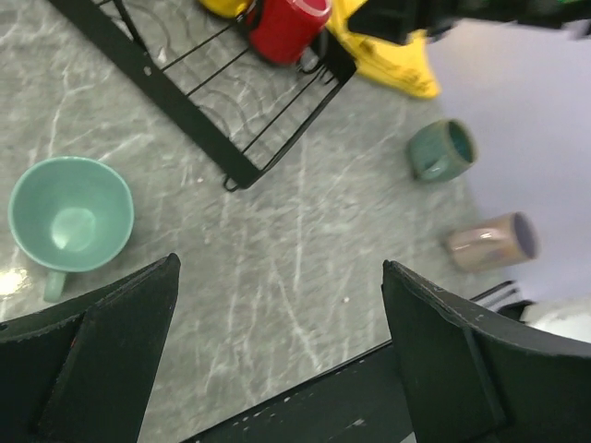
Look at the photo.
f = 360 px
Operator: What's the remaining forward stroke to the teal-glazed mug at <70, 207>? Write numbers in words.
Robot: one hundred thirty-seven millimetres
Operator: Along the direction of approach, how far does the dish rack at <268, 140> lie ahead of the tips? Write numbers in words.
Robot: three hundred fifteen millimetres
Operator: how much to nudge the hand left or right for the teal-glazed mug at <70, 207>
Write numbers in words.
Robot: left two hundred one millimetres
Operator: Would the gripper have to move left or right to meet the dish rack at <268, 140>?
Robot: left
